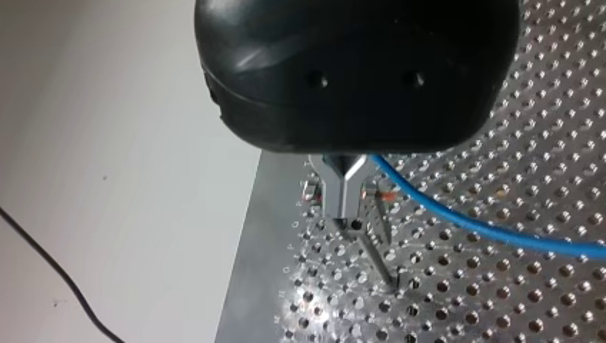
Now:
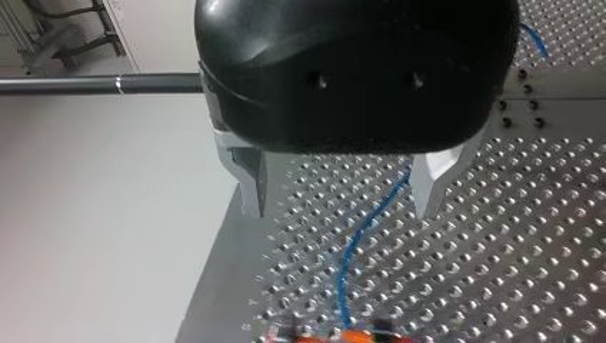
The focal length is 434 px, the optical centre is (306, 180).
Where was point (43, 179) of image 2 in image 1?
[114, 54]
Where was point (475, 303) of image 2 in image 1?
[491, 153]
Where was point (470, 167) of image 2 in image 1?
hidden
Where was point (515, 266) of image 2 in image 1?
[533, 118]
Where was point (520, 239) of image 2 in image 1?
[544, 92]
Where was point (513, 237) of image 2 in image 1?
[537, 91]
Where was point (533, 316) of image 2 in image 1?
[542, 161]
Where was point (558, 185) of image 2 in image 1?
[592, 34]
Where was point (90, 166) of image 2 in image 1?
[153, 37]
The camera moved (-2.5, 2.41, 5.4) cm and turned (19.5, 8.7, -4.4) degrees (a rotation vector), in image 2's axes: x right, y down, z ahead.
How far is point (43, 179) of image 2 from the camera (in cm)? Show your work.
Same point in image 1: (114, 54)
Lens distortion: small
Without the rotation = (114, 54) rotated by (-19.5, -8.7, 4.4) degrees = (45, 184)
Parallax in y = 184 - 179 = 5 px, too small to triangulate
Estimated depth ~ 161.5 cm
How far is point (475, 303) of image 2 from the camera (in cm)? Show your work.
Same point in image 1: (491, 153)
Lens distortion: small
Without the rotation = (491, 153) rotated by (-19.5, -8.7, 4.4) degrees = (419, 314)
Parallax in x = 419 - 475 = -56 px
Pixels from centre = 419 - 306 = 113 px
Depth = (focal length * move right - pixels from centre * move ahead) / parallax = (434 * (-2.5) - 113 * 5.4) / (-56) = (-1085 - 610.2) / (-56) = -1695.2 / (-56) = 30.3 cm
